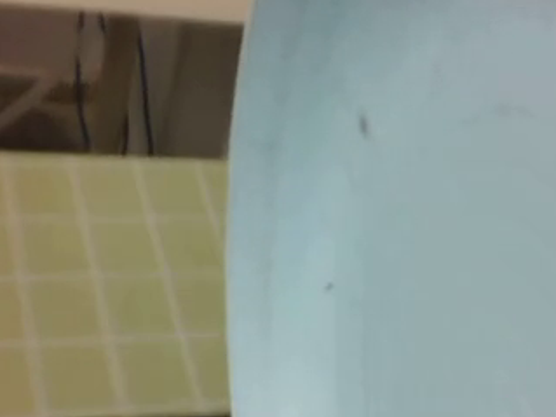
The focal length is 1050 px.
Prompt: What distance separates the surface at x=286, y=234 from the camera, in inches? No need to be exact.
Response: 10 in

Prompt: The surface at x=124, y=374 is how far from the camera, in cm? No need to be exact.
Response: 57 cm

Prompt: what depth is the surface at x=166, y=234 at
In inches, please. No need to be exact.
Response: 26 in

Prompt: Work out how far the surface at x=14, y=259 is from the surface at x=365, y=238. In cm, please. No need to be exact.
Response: 42 cm

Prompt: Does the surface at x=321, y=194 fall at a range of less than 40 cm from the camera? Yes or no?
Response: Yes

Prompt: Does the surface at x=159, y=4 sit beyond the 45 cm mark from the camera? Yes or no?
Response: Yes

